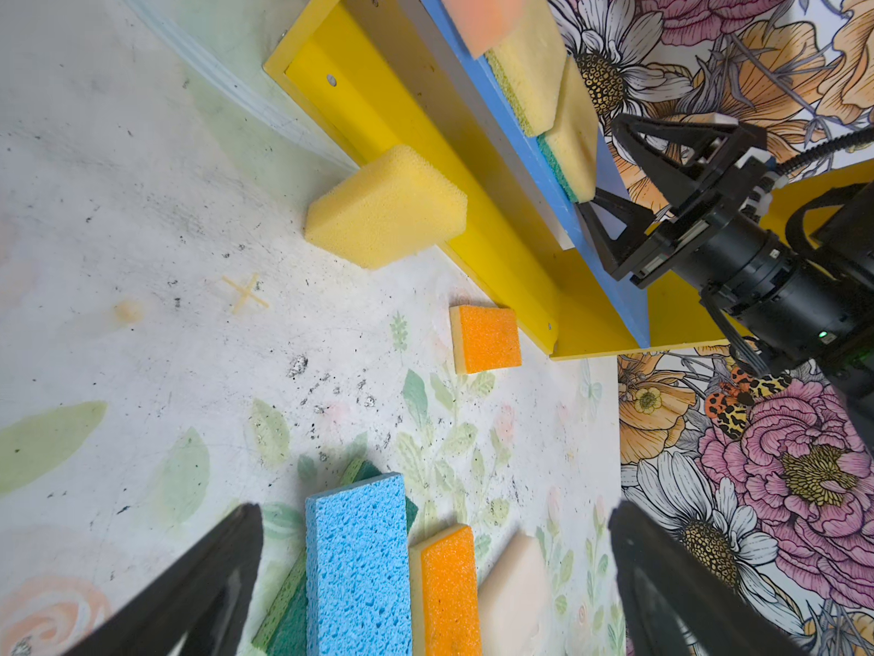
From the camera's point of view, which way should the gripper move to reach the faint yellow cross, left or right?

Left

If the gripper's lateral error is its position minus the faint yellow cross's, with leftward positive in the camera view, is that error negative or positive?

Negative

